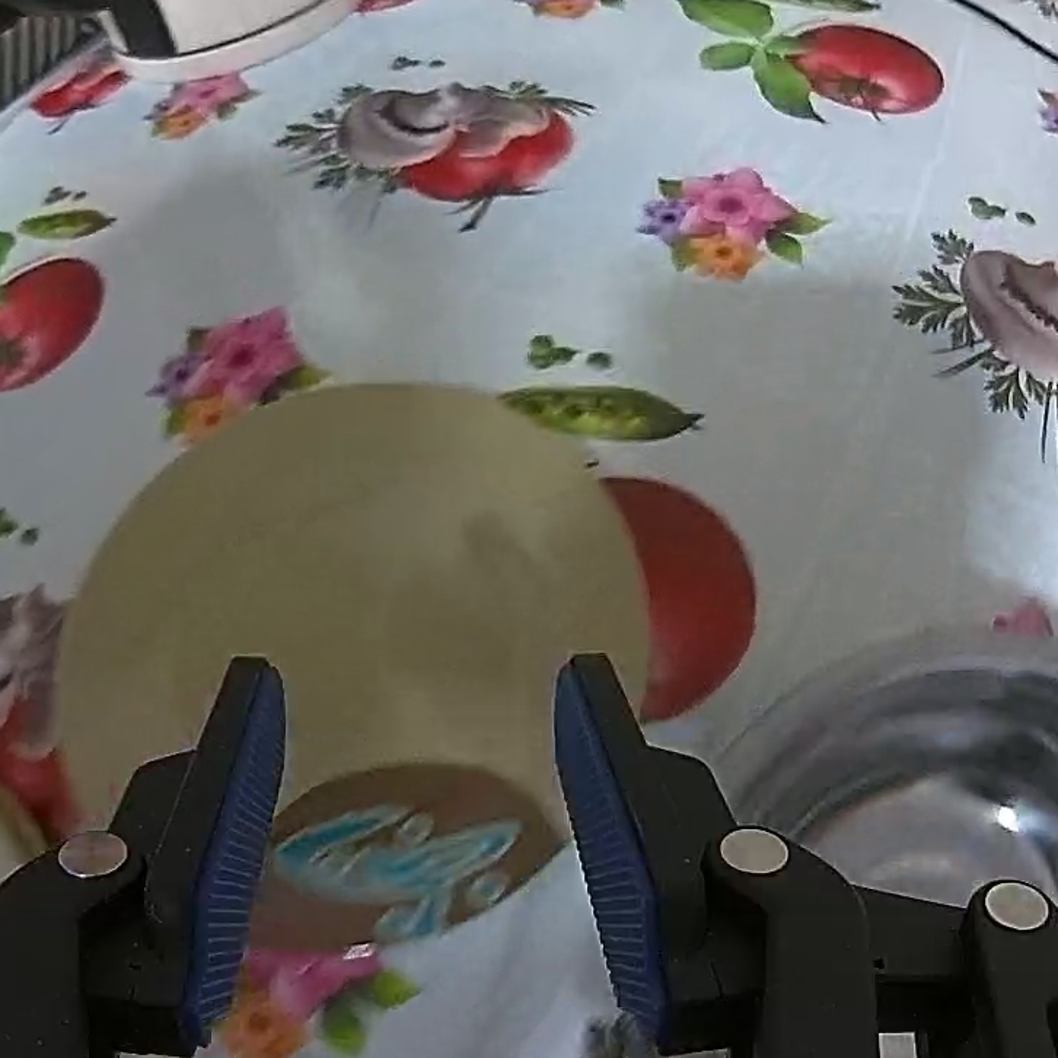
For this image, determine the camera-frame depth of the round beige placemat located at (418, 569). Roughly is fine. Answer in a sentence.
The estimated depth of the round beige placemat located at (418, 569) from the camera is 225 mm.
